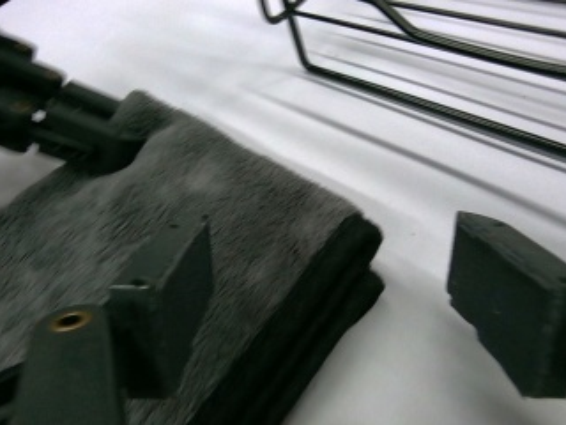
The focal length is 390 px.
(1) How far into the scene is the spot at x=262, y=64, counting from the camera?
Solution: 8.5 inches
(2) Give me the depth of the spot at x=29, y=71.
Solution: 6.9 inches
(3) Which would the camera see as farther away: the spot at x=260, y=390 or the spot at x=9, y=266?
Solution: the spot at x=9, y=266
